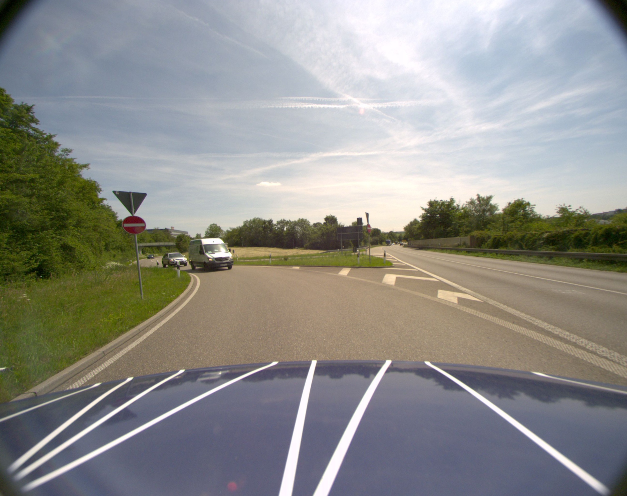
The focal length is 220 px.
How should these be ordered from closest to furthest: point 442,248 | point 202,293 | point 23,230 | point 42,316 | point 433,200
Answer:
point 42,316 < point 202,293 < point 23,230 < point 442,248 < point 433,200

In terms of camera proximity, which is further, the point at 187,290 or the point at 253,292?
the point at 187,290

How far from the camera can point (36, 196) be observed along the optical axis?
13.9 meters

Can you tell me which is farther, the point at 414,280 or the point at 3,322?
the point at 414,280

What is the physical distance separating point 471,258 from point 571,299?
1653cm

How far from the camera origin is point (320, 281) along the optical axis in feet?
33.9

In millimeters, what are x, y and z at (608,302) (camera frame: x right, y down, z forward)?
(7432, 1306, 5567)

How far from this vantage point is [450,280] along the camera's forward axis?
933cm

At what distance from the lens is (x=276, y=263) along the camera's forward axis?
19190 mm

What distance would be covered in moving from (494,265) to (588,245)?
14.0 feet

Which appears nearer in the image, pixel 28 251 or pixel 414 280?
pixel 414 280

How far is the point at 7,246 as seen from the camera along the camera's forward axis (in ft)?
41.5

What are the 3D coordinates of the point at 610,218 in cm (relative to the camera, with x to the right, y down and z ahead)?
(2354, -252, 1755)

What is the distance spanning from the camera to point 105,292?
7.96m

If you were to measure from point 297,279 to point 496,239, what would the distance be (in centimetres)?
2109

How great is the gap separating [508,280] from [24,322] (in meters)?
15.2

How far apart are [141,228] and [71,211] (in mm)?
16316

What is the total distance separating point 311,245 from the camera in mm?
63079

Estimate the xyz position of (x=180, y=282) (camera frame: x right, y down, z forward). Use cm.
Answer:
(-652, 157, 1071)

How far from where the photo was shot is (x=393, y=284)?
29.0 ft

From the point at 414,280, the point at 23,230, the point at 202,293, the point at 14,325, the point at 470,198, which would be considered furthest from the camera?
the point at 470,198

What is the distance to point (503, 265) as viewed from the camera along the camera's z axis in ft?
46.4

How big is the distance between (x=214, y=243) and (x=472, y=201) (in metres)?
43.2
